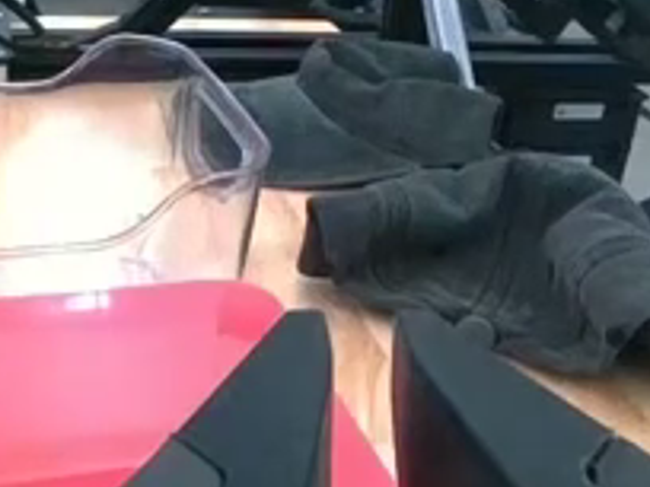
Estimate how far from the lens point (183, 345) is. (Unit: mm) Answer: 338 millimetres
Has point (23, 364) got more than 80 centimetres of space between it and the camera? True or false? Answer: false
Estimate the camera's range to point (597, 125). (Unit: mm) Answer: 821 millimetres
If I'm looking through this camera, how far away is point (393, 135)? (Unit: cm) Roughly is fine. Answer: 63 centimetres
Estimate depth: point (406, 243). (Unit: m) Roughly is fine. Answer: 0.49 metres
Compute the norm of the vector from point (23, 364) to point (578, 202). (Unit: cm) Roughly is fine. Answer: 28 centimetres
